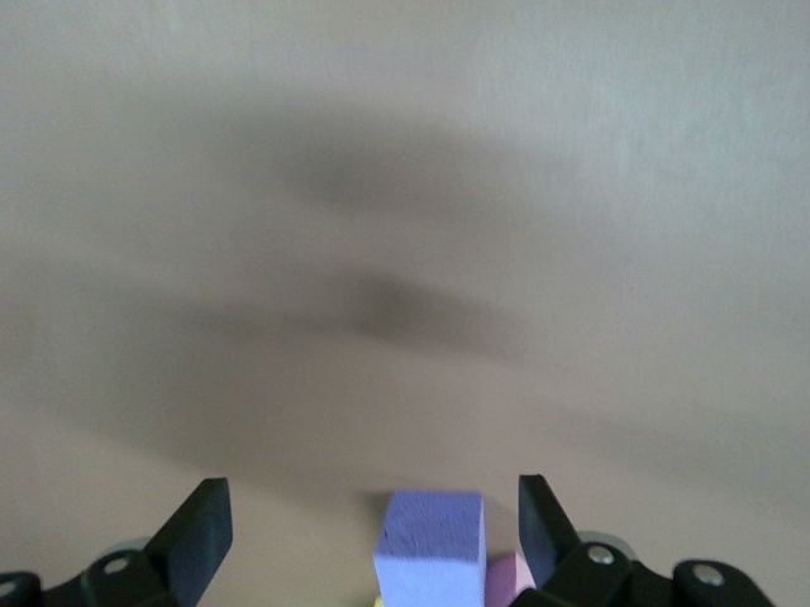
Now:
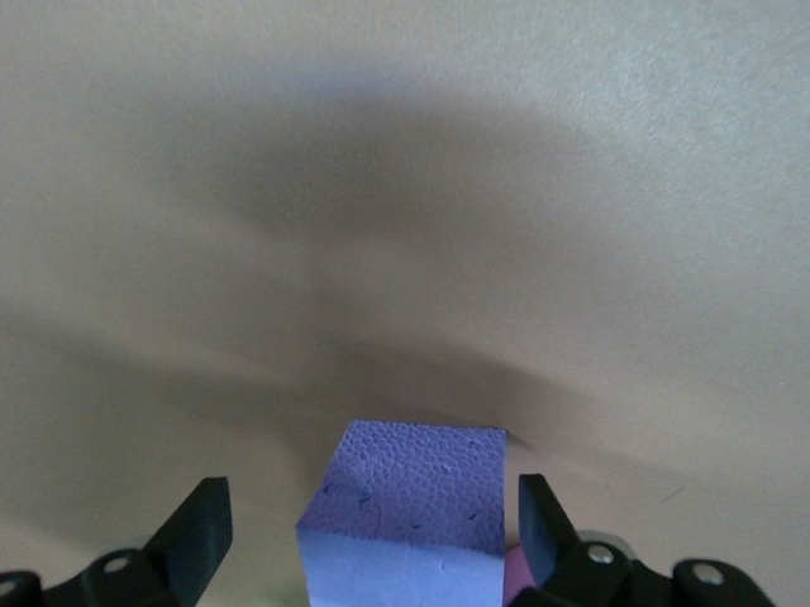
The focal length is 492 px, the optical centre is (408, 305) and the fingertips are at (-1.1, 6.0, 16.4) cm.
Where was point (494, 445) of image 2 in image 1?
[476, 505]
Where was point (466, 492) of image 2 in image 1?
[461, 531]
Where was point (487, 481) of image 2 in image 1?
[473, 524]
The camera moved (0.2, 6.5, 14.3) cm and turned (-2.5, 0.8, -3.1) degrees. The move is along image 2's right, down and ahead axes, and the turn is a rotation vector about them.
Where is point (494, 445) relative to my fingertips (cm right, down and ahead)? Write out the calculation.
Match in image 1: (476, 505)
Lens distortion: small
Without the rotation = (476, 505) rotated by (2.5, -0.8, 3.1) degrees = (458, 483)
Disparity in y = 483 − 445 = 38 px
Pixels from centre = 483 − 305 = 178 px
Depth = (focal length × move down − pixels from centre × move ahead) / disparity = (492 × 6.5 − 178 × 14.3) / 38 = (3198 − 2545.4) / 38 = 652.6 / 38 = 17.2 cm
Right of the camera = (x − centre x) × depth / focal length = (494 − 408) × 17.2 / 492 = 3.0 cm
Down from the camera = (y − centre y) × depth / focal length = (445 − 305) × 17.2 / 492 = 4.9 cm
From the fingertips = (right, down, depth) − fingertips = (3.0, 4.9, 17.2) − (-1.1, 6.0, 16.4) = (4.1, -1.1, 0.8) cm
Would closing now pinch that exact spot? maybe
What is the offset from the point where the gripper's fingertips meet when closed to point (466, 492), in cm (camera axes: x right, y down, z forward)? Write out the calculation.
Match in image 1: (461, 531)
Lens distortion: small, but the parallax is too slight for a reliable depth
Depth by eye ≈ 14.8 cm
Right of the camera = (x − centre x) × depth / focal length = (466 − 408) × 14.8 / 492 = 1.7 cm
Down from the camera = (y − centre y) × depth / focal length = (492 − 305) × 14.8 / 492 = 5.6 cm
From the fingertips = (right, down, depth) − fingertips = (1.7, 5.6, 14.8) − (-1.1, 6.0, 16.4) = (2.8, -0.4, -1.6) cm
Would closing now pinch that exact spot? maybe
